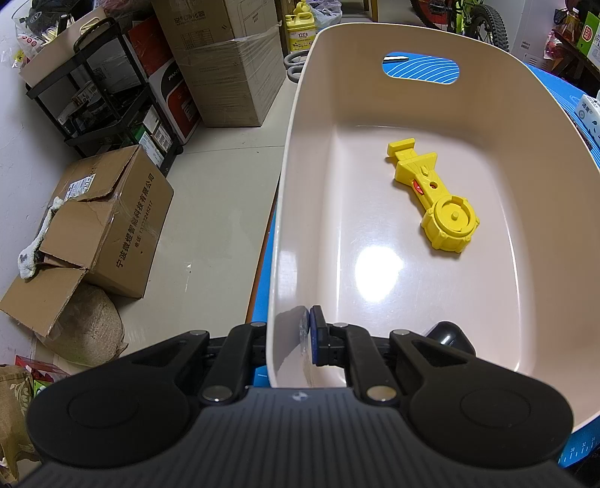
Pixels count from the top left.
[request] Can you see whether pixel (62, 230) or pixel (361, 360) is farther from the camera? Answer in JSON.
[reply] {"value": "pixel (62, 230)"}
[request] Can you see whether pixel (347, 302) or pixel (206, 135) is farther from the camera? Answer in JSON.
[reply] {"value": "pixel (206, 135)"}
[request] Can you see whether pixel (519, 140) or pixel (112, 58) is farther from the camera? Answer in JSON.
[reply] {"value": "pixel (112, 58)"}
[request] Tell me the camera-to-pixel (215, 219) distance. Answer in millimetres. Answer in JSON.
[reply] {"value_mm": 795}
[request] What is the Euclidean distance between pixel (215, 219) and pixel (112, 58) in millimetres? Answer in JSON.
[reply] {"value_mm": 645}
